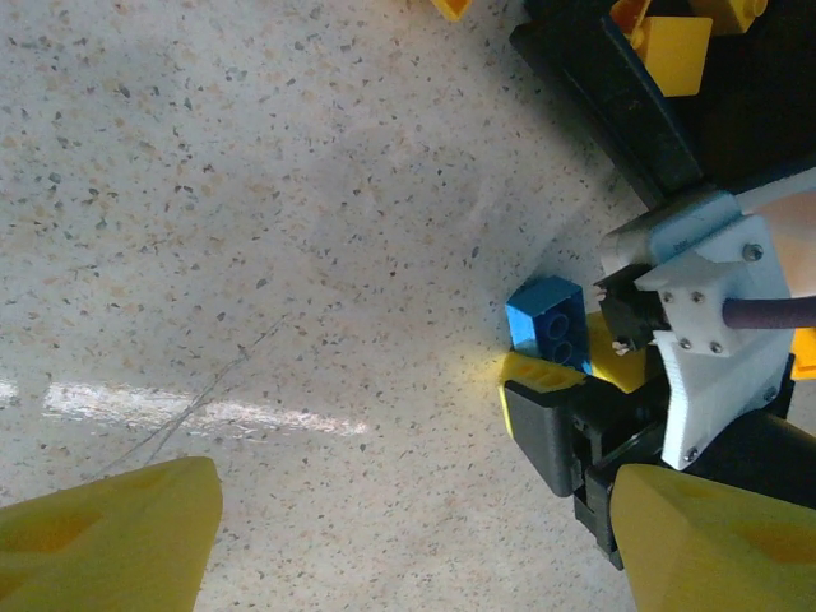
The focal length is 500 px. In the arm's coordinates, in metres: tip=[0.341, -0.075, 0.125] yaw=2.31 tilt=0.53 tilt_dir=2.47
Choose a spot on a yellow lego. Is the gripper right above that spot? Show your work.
Yellow lego: at (729, 24)
Where the gripper would land: (263, 295)
Error right in the picture ≈ 0.209 m
Error up in the picture ≈ 0.099 m
Picture right, in the arm's axes = (cos(yaw), sin(yaw)) = (cos(2.31), sin(2.31)) = (-0.674, 0.739)
Picture up, in the arm's axes = (-sin(yaw), cos(yaw)) = (-0.739, -0.674)
Move = error right * picture right + error up * picture up = 0.209 * (-0.674, 0.739) + 0.099 * (-0.739, -0.674) = (-0.214, 0.088) m
New position = tip + move = (0.341, -0.075) + (-0.214, 0.088) = (0.127, 0.013) m
Distance to move = sqrt((-0.214)^2 + 0.088^2) = 0.231 m
Lined up (within 0.02 m)? 0.231 >= 0.02, so no
